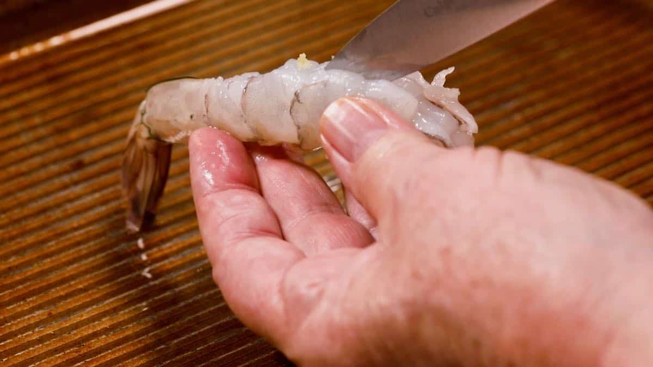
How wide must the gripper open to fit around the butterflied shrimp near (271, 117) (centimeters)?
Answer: 2.1 cm
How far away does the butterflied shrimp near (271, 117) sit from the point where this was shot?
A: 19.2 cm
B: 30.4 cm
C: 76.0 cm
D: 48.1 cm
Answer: B
